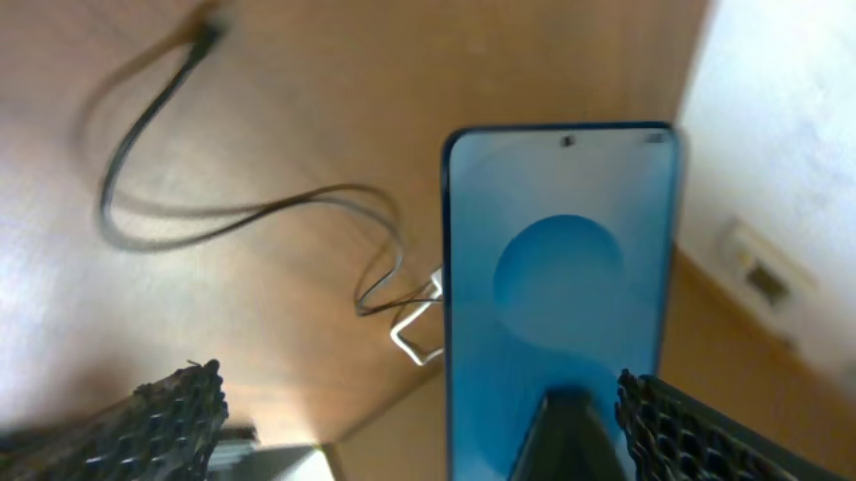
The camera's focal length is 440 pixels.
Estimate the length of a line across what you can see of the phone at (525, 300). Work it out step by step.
True size ≈ 7.4 cm
Edge pixels: (444, 302), (665, 299)
Apparent size = √((665 − 444)² + (302 − 299)²) = 221 px
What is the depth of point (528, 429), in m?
0.15
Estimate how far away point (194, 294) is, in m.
0.35
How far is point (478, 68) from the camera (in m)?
0.33
